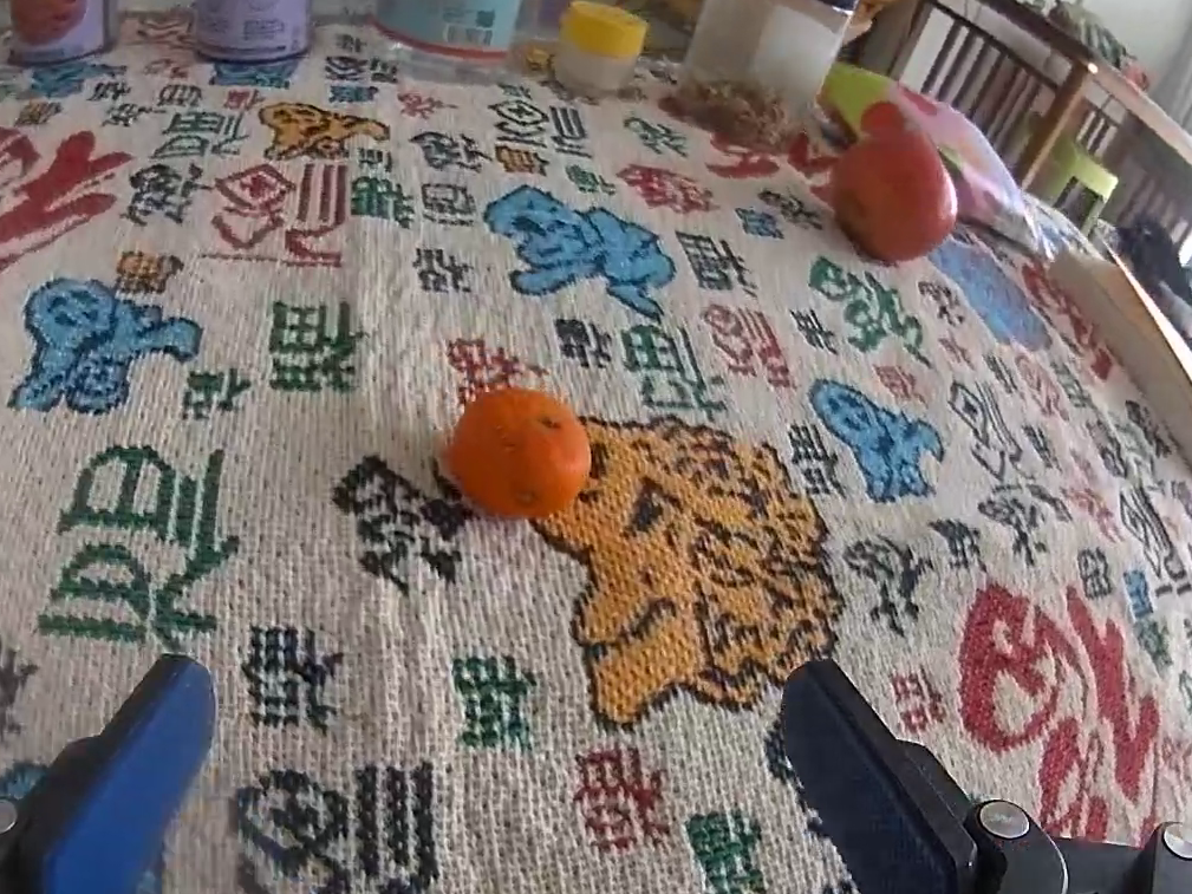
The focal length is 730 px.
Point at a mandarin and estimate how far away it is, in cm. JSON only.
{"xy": [516, 452], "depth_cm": 16.7}
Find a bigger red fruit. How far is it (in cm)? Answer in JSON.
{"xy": [893, 194], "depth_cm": 29.3}
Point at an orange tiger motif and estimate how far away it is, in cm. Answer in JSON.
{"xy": [690, 565], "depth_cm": 18.2}
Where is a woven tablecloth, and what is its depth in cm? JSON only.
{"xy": [313, 339], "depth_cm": 20.6}
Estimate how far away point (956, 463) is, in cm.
23.9
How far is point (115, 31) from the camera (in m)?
0.321
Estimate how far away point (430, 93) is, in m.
0.330
